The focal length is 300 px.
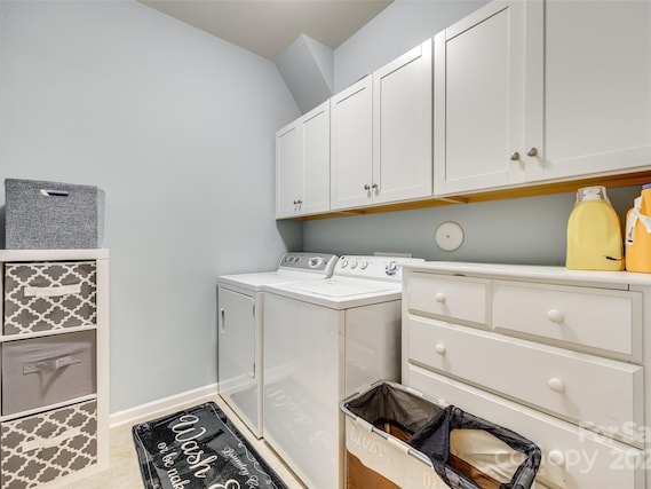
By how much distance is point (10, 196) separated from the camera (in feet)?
4.45

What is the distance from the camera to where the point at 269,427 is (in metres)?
1.70

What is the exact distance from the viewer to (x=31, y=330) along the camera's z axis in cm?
141

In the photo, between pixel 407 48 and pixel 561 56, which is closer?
pixel 561 56

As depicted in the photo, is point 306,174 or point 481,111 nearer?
point 481,111

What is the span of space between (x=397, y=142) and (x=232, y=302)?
1.44 m

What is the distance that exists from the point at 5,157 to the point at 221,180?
1.13 m

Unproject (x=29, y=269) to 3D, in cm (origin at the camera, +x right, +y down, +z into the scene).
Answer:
(-134, 11, 140)

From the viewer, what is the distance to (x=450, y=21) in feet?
5.57

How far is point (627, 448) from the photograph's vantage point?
0.81 meters

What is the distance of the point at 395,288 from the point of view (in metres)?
1.60

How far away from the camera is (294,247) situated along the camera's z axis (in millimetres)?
2781

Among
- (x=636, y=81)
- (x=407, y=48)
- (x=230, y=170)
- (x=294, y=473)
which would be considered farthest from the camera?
(x=230, y=170)

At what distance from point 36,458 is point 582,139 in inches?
104

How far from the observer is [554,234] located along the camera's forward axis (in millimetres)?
1347

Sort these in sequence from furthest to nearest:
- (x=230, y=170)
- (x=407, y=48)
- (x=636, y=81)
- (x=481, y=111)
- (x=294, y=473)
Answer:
(x=230, y=170) → (x=407, y=48) → (x=294, y=473) → (x=481, y=111) → (x=636, y=81)

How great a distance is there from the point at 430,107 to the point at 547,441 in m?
1.41

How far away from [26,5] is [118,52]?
41 cm

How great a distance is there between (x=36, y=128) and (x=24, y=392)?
1350mm

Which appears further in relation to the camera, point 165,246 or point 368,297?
point 165,246

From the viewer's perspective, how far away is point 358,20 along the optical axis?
2.17 m

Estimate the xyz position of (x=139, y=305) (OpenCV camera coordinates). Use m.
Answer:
(-1.21, 0.39, 2.00)

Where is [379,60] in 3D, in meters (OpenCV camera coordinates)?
(0.38, -1.29, 2.13)
